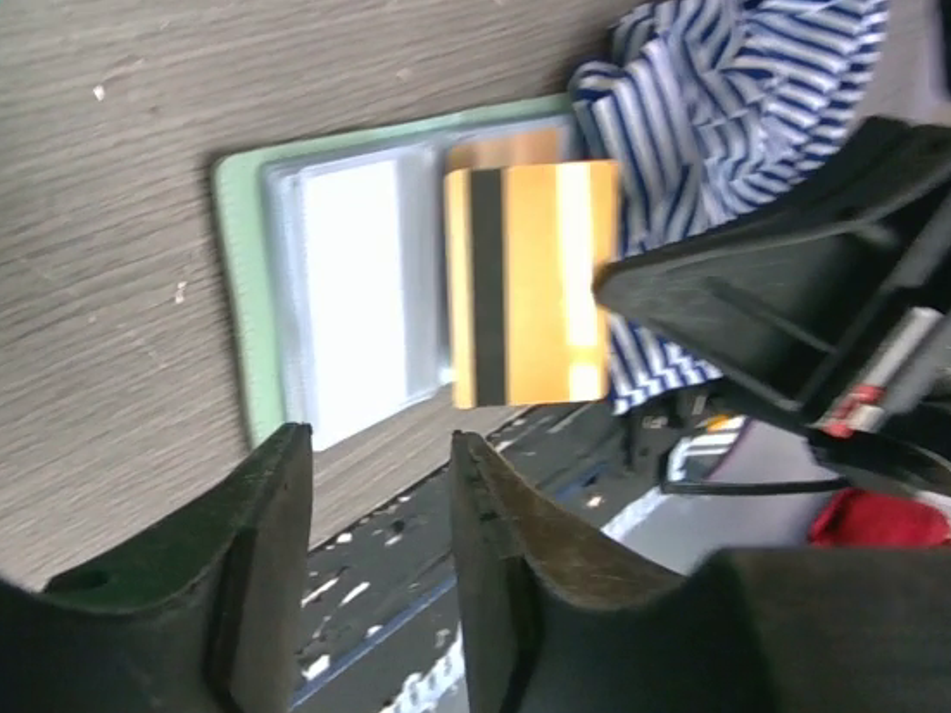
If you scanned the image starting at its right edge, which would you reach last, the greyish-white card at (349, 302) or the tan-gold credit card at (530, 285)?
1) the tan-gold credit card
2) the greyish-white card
2
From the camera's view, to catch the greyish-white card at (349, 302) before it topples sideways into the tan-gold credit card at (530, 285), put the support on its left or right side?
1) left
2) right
2
